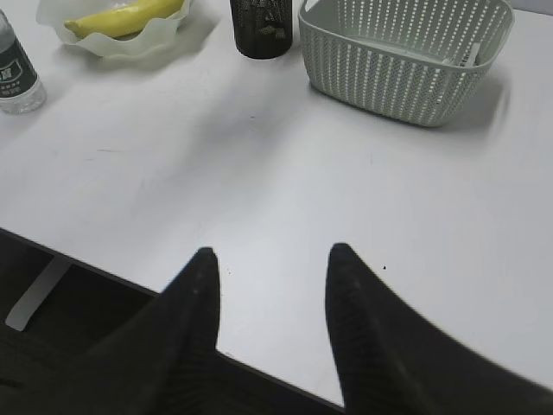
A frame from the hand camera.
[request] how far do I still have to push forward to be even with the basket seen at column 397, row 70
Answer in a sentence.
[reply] For the fingertips to be even with the basket seen at column 397, row 70, the arm must advance 12.2 inches.
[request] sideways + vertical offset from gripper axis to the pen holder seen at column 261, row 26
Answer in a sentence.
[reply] The alignment correction needed for the pen holder seen at column 261, row 26 in the gripper's frame is 0.3 inches to the left and 1.7 inches up.
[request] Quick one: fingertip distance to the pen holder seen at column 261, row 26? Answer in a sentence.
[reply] The pen holder seen at column 261, row 26 is located 17.7 inches from the end effector's fingertips.
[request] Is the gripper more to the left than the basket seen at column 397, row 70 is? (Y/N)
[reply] Y.
